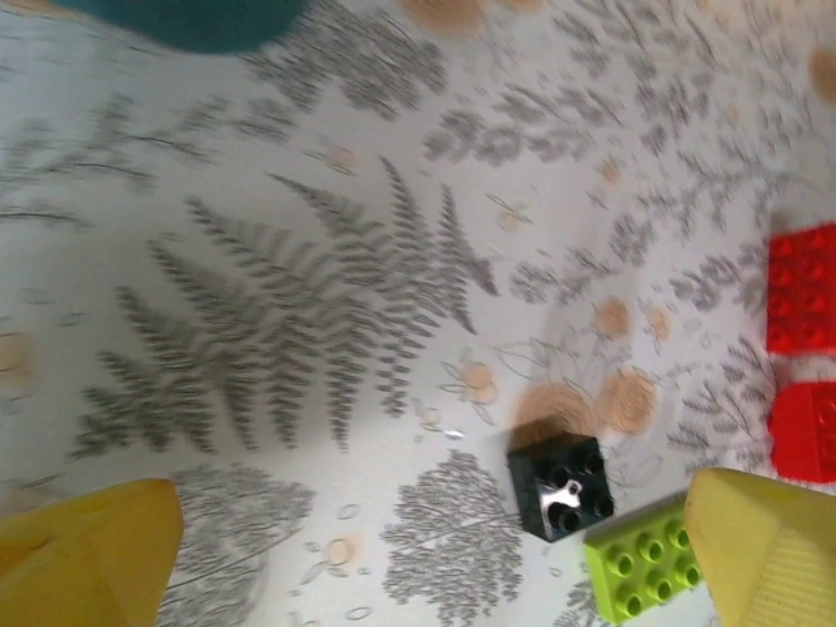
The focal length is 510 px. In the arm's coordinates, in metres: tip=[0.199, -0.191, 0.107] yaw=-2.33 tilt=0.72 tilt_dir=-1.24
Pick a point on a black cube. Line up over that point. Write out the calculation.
Black cube: pixel (563, 486)
Spot straight below the gripper: (332, 454)
Offset right in the picture: about 0.080 m
Offset up in the picture: about -0.013 m
Picture right, in the arm's axes = (cos(yaw), sin(yaw)) = (cos(-2.33), sin(-2.33)) = (-0.688, -0.725)
Picture up, in the arm's axes = (-sin(yaw), cos(yaw)) = (0.725, -0.688)
Move = offset right * picture right + offset up * picture up = 0.080 * (-0.688, -0.725) + (-0.013) * (0.725, -0.688) = (-0.064, -0.049) m
Target = tip + move = (0.199, -0.191) + (-0.064, -0.049) = (0.135, -0.240) m
Length of the move = sqrt((-0.064)^2 + (-0.049)^2) = 0.081 m
Already lined up (within 0.02 m)? 0.081 >= 0.02, so no
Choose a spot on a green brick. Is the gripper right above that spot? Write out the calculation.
Green brick: pixel (644, 563)
Spot straight below the gripper: (332, 454)
Offset right in the picture: about 0.126 m
Offset up in the picture: about -0.049 m
Picture right, in the arm's axes = (cos(yaw), sin(yaw)) = (cos(-2.33), sin(-2.33)) = (-0.688, -0.725)
Picture up, in the arm's axes = (-sin(yaw), cos(yaw)) = (0.725, -0.688)
Move = offset right * picture right + offset up * picture up = 0.126 * (-0.688, -0.725) + (-0.049) * (0.725, -0.688) = (-0.122, -0.058) m
Target = tip + move = (0.199, -0.191) + (-0.122, -0.058) = (0.077, -0.249) m
Length of the move = sqrt((-0.122)^2 + (-0.058)^2) = 0.135 m
Lined up (within 0.02 m)? 0.135 >= 0.02, so no
